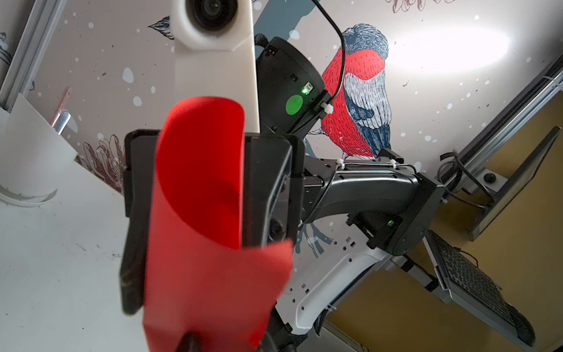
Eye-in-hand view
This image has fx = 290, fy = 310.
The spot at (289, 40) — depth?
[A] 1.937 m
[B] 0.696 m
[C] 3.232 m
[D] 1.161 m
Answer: B
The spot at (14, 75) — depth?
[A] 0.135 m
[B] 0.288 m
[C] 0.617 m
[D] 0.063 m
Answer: C
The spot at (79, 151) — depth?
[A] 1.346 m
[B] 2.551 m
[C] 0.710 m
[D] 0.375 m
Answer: C
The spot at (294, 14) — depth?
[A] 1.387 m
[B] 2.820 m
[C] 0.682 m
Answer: C
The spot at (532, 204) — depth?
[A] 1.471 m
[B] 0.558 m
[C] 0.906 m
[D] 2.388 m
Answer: C
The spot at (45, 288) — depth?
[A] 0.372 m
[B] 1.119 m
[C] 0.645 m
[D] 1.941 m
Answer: A
